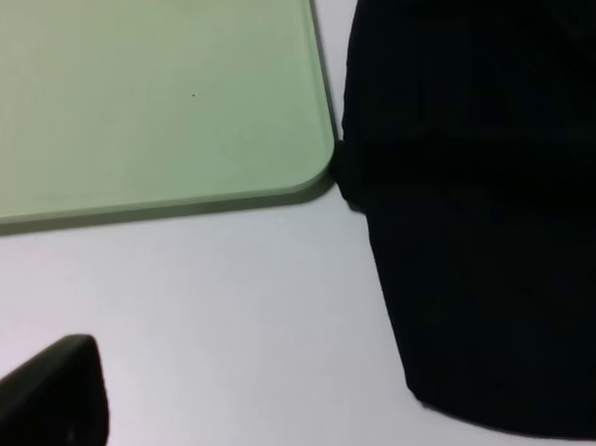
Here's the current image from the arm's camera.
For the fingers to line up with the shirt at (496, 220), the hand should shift 8.8 cm to the right.
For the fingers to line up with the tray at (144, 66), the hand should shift 14.0 cm to the left.
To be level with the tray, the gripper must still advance 35.5 cm.
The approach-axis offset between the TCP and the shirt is 26.9 cm.
